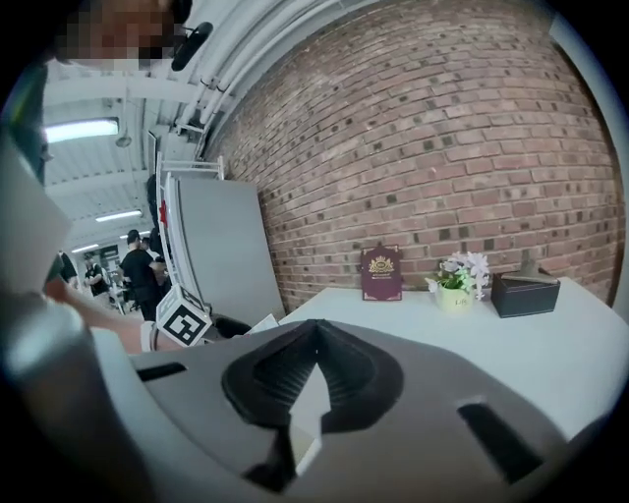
Input: For the spot at (265, 165) and the spot at (436, 285), how much farther from the camera is the first (millimeters)? Format: JSON
Output: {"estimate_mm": 570}
Input: Which is nearer in depth, the spot at (288, 167) or the spot at (397, 165)? Format: JSON
Output: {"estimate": "spot at (397, 165)"}
Input: is the spot at (410, 281) closer than 350 mm to the camera
Format: JSON
Output: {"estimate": false}
Input: How far off is the spot at (402, 255) from whoever took this picture (millimeters)? Format: JSON
Output: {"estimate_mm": 577}
Input: From the camera, how far is the spot at (342, 293) (millimeters)? Format: JSON
Output: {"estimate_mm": 725}
Input: What is the distance between the spot at (410, 281) and the spot at (288, 167), measured point to point (millimeters)? Format: JSON
Output: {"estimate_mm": 897}
Input: Distance between the spot at (265, 165) and the spot at (397, 165) please
[millimeters] Format: JSON
Output: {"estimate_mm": 849}
